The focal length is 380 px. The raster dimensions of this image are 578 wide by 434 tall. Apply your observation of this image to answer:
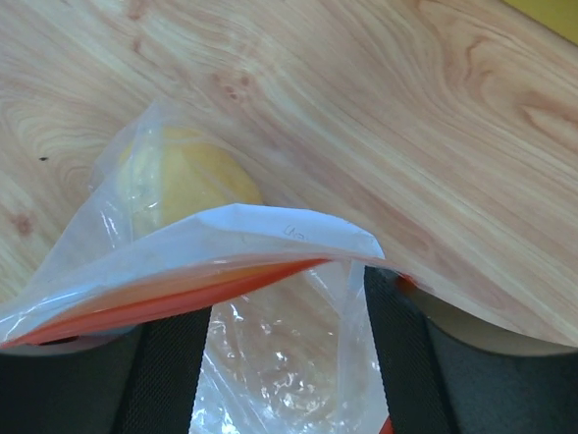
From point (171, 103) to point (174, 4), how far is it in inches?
2.53

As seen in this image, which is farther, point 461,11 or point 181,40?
point 181,40

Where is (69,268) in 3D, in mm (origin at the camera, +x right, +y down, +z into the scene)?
(-144, 34, 248)

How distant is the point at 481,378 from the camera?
0.06 meters

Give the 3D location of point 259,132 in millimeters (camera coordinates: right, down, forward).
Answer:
(-17, -50, 227)

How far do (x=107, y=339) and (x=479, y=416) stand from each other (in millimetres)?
70

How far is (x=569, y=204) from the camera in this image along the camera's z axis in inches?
7.65

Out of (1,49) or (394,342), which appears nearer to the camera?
(394,342)

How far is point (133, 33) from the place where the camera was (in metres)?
0.25

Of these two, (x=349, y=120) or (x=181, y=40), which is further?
(x=181, y=40)

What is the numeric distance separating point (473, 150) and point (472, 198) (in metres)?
0.03

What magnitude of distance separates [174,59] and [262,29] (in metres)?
0.06

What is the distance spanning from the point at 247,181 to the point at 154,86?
8.8 cm

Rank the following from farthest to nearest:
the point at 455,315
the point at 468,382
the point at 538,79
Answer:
the point at 538,79
the point at 455,315
the point at 468,382

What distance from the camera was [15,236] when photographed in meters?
0.25

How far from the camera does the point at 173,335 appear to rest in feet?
0.33

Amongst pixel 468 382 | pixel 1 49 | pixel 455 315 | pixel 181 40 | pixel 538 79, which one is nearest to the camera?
pixel 468 382

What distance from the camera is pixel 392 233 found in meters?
0.21

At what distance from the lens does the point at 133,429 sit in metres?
0.08

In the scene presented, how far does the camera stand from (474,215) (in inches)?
7.97

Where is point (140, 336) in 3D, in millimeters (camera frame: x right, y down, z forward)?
(-32, 25, 81)

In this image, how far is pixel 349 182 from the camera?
8.48 inches

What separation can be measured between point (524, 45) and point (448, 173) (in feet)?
0.26
